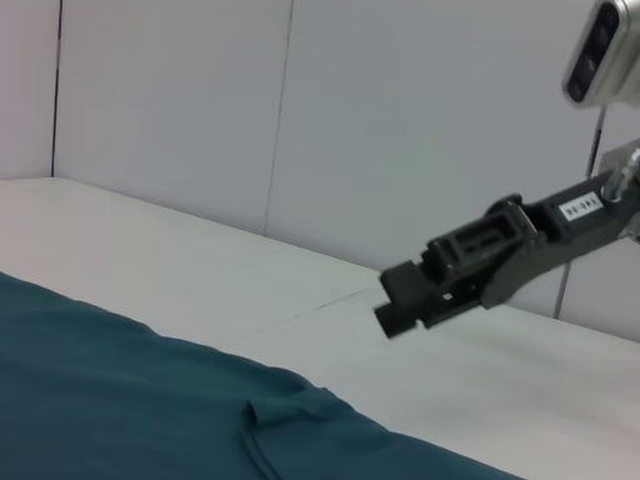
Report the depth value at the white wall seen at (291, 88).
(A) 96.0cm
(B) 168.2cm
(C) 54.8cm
A
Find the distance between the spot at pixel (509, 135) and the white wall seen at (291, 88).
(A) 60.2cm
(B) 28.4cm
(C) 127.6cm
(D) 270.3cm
B
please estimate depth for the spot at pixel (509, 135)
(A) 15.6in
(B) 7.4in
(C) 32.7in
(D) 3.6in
C
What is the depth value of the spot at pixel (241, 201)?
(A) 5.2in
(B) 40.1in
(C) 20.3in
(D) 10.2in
B
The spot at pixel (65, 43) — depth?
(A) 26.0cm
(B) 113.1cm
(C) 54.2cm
B
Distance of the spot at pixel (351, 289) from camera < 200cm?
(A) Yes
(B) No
A
